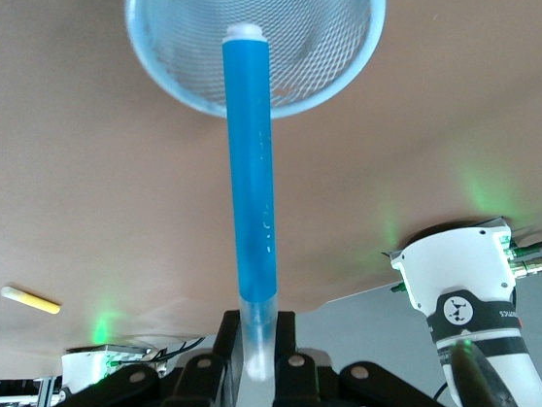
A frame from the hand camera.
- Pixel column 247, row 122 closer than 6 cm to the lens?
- nope
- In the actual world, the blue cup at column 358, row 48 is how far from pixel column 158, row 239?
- I'd say 41 cm.
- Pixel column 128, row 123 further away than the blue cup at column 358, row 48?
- yep
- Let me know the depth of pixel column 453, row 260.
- Estimated at 52 cm.
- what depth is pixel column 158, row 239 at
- 50 cm or so.
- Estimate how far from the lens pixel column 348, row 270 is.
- 69 cm, roughly.
